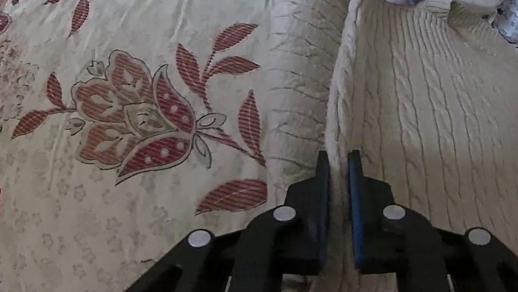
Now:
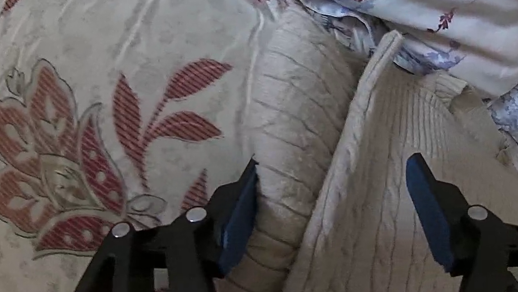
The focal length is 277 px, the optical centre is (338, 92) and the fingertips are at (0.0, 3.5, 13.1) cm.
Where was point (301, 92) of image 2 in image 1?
[302, 21]
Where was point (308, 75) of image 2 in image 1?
[305, 8]
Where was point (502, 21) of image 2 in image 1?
out of view
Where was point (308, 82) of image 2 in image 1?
[306, 14]
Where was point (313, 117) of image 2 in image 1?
[313, 35]
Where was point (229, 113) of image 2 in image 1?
[262, 53]
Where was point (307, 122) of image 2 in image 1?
[308, 39]
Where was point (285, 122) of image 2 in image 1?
[292, 41]
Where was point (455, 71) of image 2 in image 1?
out of view
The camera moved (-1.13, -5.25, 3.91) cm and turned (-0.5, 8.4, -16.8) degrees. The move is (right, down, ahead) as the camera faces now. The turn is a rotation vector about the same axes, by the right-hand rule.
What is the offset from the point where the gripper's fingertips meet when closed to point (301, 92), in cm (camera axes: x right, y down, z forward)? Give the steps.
In image 1: (302, 21)
Lens distortion: small
Corrected for the turn = (302, 21) rotated by (0.5, -8.4, 16.8) degrees = (283, 3)
Parallax in y = 3 - 92 = -89 px
Pixels from centre = 3 - 92 = -89 px
Depth = (focal length * move down - pixels from centre * move ahead) / parallax = (277 * (-5.25) - (-89) * 3.91) / (-89) = (-1454.25 - (-347.99)) / (-89) = -1106.26 / (-89) = 12.4 cm
Right of the camera = (x - centre x) * depth / focal length = (301 - 338) * 12.4 / 277 = -1.7 cm
Down from the camera = (y - centre y) * depth / focal length = (92 - 92) * 12.4 / 277 = 0.0 cm
Offset = (right, down, depth) - fingertips = (-1.7, 0.0, 12.4) - (0.0, 3.5, 13.1) = (-1.7, -3.5, -0.7) cm
If I closed now, would that point be between the fingertips? no
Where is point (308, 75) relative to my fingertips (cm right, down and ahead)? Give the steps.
In image 1: (305, 8)
Lens distortion: small
Corrected for the turn = (305, 8) rotated by (0.5, -8.4, 16.8) degrees = (290, -9)
Parallax in y = -9 - 75 = -84 px
Pixels from centre = -9 - 92 = -101 px
Depth = (focal length * move down - pixels from centre * move ahead) / parallax = (277 * (-5.25) - (-101) * 3.91) / (-84) = (-1454.25 - (-394.91)) / (-84) = -1059.34 / (-84) = 12.6 cm
Right of the camera = (x - centre x) * depth / focal length = (308 - 338) * 12.6 / 277 = -1.4 cm
Down from the camera = (y - centre y) * depth / focal length = (75 - 92) * 12.6 / 277 = -0.8 cm
Offset = (right, down, depth) - fingertips = (-1.4, -0.8, 12.6) - (0.0, 3.5, 13.1) = (-1.4, -4.3, -0.5) cm
If I closed now, would that point be between the fingertips? no
